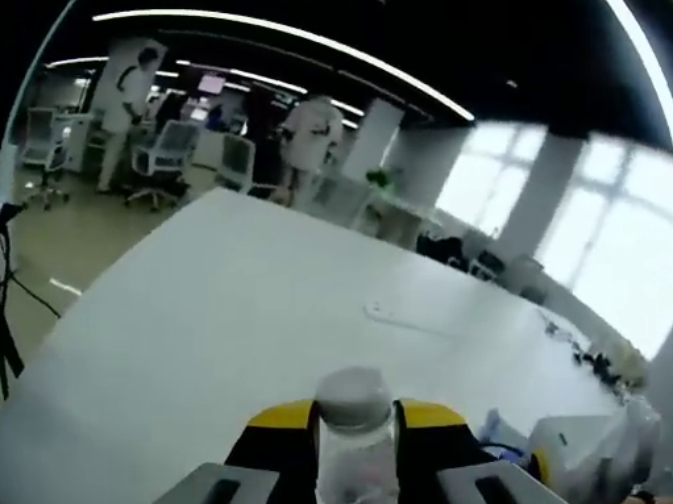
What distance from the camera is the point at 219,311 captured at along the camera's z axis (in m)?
0.35

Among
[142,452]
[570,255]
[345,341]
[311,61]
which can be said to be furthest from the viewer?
[311,61]

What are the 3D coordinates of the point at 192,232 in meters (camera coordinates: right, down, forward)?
(-0.302, -0.048, 0.536)

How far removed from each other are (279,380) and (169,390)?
12.5 centimetres

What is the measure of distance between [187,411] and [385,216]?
4.39 m

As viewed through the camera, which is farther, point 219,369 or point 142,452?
point 219,369

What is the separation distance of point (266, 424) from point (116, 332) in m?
0.27

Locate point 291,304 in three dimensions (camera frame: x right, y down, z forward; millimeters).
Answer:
(-73, 84, 443)

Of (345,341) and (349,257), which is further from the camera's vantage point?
(349,257)

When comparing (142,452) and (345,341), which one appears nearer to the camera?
(142,452)

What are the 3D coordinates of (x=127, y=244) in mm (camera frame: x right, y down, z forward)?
(-1546, -106, 1644)

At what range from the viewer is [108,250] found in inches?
58.12

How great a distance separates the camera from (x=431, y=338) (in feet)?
1.67

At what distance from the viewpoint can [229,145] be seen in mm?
2113

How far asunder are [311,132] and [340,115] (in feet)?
1.19

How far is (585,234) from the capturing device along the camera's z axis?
1.90m

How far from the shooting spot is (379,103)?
5.23m

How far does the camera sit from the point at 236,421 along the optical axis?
0.21 m

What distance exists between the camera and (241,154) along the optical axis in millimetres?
2055

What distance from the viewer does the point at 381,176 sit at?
3.60 m

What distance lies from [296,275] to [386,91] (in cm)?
517.9

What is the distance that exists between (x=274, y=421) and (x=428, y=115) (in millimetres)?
5861

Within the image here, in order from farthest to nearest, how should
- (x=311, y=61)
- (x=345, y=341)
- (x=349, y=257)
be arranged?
1. (x=311, y=61)
2. (x=349, y=257)
3. (x=345, y=341)
